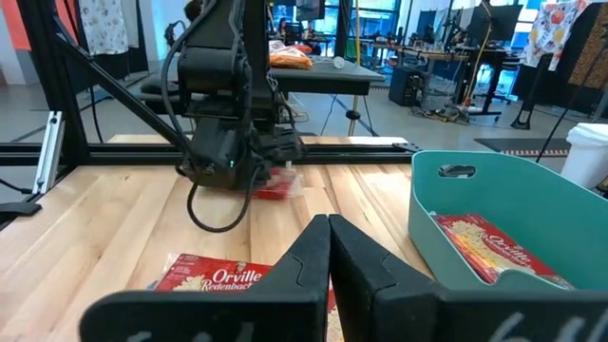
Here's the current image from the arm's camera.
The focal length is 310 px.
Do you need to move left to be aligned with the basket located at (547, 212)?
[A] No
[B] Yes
A

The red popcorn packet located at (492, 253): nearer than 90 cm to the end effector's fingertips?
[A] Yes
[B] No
A

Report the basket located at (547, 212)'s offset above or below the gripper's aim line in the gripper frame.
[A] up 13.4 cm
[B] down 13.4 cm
B

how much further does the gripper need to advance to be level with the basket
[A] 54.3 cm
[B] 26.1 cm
B

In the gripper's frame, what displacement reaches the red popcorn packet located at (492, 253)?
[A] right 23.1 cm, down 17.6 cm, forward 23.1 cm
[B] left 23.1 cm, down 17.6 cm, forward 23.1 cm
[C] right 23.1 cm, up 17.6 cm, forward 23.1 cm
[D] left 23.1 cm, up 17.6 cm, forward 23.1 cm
A

